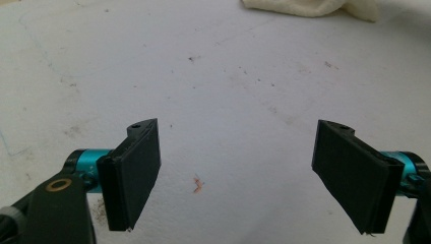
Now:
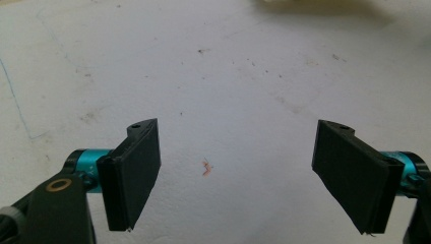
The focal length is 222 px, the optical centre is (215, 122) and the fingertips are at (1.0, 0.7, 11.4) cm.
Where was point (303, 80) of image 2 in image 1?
[296, 88]
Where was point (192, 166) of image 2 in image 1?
[183, 182]
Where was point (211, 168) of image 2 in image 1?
[203, 183]
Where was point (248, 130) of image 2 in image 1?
[240, 143]
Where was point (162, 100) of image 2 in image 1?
[151, 111]
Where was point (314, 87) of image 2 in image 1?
[307, 97]
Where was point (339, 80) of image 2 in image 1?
[332, 89]
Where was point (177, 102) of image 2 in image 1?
[167, 113]
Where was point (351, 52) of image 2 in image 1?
[343, 59]
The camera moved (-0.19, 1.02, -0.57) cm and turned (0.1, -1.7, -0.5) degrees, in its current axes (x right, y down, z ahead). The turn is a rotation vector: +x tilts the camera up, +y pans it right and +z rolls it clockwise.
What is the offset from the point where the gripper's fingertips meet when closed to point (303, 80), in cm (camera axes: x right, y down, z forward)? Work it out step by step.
Same point in image 1: (296, 88)
Lens distortion: small
Without the rotation = (296, 88) rotated by (-0.1, 1.7, 0.5) degrees = (304, 89)
Shift in y = 89 - 80 = 9 px, too small to triangulate
Depth: about 21.6 cm
Right of the camera = (x - centre x) * depth / focal length = (303 - 215) * 21.6 / 222 = 8.6 cm
Down from the camera = (y - centre y) * depth / focal length = (80 - 122) * 21.6 / 222 = -4.1 cm
Offset = (right, down, depth) - fingertips = (8.6, -4.1, 21.6) - (1.0, 0.7, 11.4) = (7.6, -4.8, 10.2) cm
If I closed now, would that point be between the fingertips? no
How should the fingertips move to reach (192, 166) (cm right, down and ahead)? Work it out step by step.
Same point in image 1: (183, 182)
Lens distortion: small
Without the rotation = (183, 182) rotated by (-0.1, 1.7, 0.5) degrees = (189, 182)
Shift in y = 182 - 166 = 16 px
Pixels from centre = 182 - 122 = 60 px
Depth = (focal length * move down - pixels from centre * move ahead) / shift = (222 * 1.02 - 60 * (-0.57)) / 16 = (226.44 - (-34.2)) / 16 = 260.64 / 16 = 16.3 cm
Right of the camera = (x - centre x) * depth / focal length = (192 - 215) * 16.3 / 222 = -1.7 cm
Down from the camera = (y - centre y) * depth / focal length = (166 - 122) * 16.3 / 222 = 3.2 cm
Offset = (right, down, depth) - fingertips = (-1.7, 3.2, 16.3) - (1.0, 0.7, 11.4) = (-2.7, 2.5, 4.9) cm
If I closed now, would that point be between the fingertips? no
